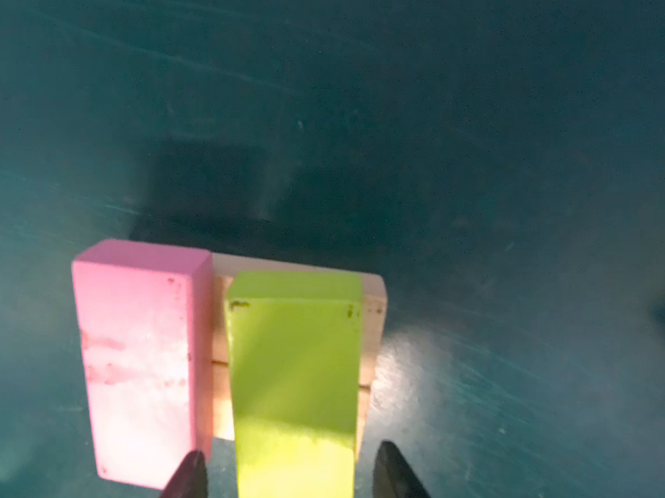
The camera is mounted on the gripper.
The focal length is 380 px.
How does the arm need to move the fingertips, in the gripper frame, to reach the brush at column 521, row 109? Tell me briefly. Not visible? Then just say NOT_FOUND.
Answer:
NOT_FOUND
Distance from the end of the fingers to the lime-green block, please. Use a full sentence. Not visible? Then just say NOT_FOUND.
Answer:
Right now, the lime-green block is 2.9 cm from the gripper tips.
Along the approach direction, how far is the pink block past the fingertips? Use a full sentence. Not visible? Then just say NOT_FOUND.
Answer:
Along the gripper's pointing direction, the pink block lies ahead of the fingertips by 0.9 cm.
